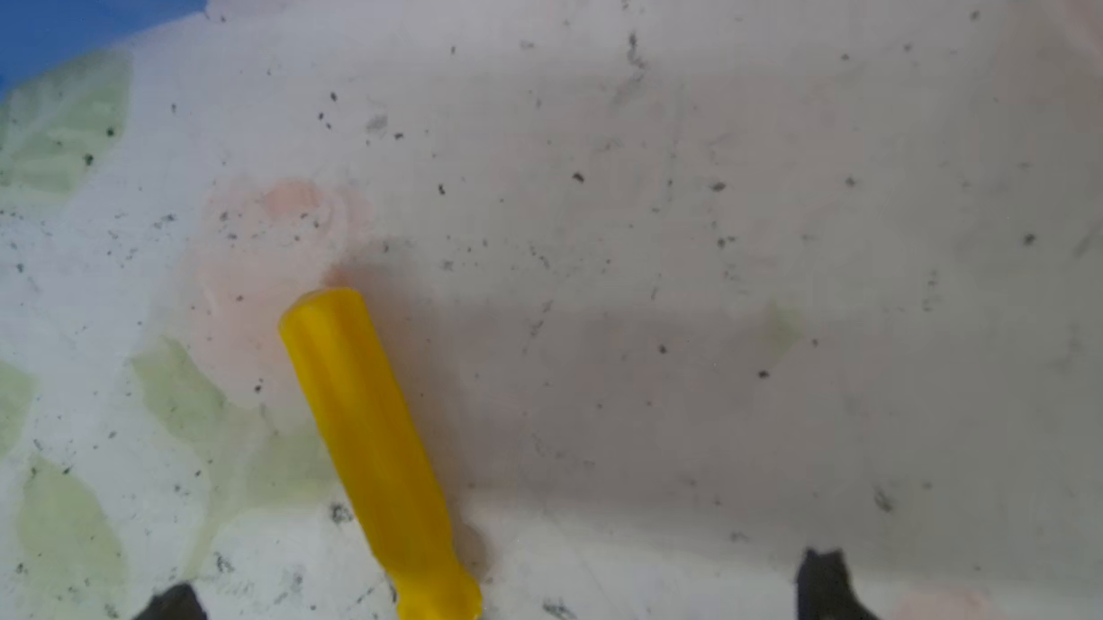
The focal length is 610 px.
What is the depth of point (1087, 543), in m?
0.12
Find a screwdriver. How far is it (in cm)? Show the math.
Position in the image: (329, 333)
Endpoints: (374, 554), (450, 523)
Size in pixels = √((450 − 374)² + (554 − 523)²) = 82 px
True size ≈ 1.6 cm
Depth = focal length × true size ÷ size in pixels = 610 × 1.6 ÷ 82 = 11.9 cm
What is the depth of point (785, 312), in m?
0.12
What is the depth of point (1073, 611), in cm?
11.7
